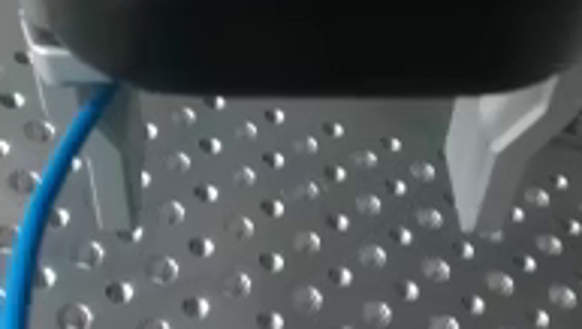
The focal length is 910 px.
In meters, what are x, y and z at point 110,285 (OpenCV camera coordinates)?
(-0.046, 0.031, 0.230)

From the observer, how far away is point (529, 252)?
0.287 m

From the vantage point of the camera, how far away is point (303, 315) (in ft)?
0.795

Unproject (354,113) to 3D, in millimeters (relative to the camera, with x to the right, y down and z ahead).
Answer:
(21, -17, 307)

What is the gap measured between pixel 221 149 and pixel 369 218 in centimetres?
4.9

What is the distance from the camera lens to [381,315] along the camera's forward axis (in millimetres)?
251

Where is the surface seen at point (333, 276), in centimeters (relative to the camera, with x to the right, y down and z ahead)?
(1.2, 3.1, 25.9)

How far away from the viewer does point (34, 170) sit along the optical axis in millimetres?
247

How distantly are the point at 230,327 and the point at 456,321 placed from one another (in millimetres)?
67

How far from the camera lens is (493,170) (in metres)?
0.166

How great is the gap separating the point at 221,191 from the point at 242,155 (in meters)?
0.017

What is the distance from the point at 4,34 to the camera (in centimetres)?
28.0

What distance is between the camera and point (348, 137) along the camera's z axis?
0.974 feet

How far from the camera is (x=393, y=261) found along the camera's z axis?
10.47 inches

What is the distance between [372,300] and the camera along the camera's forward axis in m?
0.253
